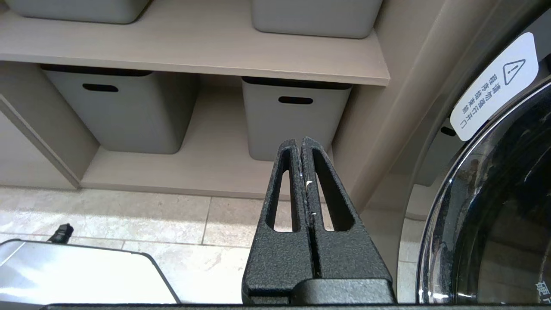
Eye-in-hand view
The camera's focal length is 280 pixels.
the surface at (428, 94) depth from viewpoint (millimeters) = 454
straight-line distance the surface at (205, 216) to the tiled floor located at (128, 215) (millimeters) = 219
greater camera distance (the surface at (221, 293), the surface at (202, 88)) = surface at (202, 88)
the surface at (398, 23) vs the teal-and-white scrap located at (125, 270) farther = Teal-and-white scrap not visible.
